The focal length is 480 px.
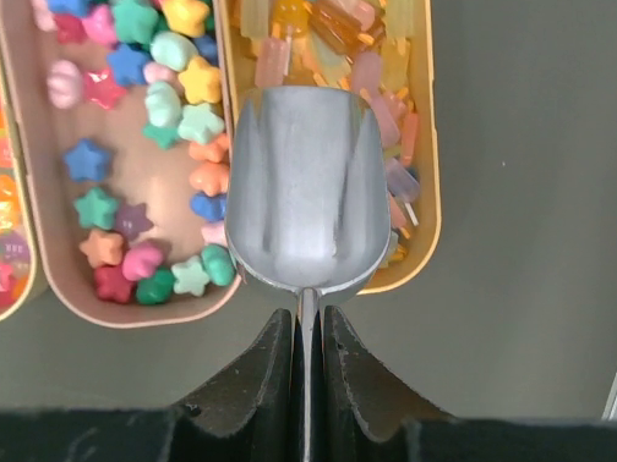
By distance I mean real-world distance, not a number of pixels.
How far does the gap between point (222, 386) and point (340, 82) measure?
0.216 m

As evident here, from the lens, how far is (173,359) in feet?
0.980

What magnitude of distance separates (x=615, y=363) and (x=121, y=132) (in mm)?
356

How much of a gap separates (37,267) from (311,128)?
194 millimetres

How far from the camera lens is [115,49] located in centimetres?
25.8

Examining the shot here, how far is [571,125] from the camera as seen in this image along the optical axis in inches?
11.68

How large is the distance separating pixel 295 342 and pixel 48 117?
0.700ft

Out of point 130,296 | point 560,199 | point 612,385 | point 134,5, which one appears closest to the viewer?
point 134,5

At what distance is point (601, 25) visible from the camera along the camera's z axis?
289 millimetres

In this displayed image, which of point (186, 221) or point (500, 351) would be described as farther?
point (500, 351)

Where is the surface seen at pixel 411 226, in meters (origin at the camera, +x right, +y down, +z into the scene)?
(0.060, -0.002, 0.275)

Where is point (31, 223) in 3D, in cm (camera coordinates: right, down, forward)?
(-13.7, -0.4, 23.9)

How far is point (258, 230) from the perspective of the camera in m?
0.115

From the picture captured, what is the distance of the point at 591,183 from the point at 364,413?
0.298 m

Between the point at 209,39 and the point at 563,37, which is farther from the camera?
the point at 563,37

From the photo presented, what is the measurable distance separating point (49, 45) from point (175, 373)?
19.8 centimetres

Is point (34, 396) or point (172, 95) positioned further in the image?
point (34, 396)

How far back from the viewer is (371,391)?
0.266 feet

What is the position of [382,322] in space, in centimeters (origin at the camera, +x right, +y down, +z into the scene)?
(4.8, 5.9, 30.5)

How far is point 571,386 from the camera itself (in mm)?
323

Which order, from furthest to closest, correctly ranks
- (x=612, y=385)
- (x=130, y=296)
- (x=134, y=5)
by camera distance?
(x=612, y=385)
(x=130, y=296)
(x=134, y=5)

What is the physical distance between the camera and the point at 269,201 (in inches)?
4.45

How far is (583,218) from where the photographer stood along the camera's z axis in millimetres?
306
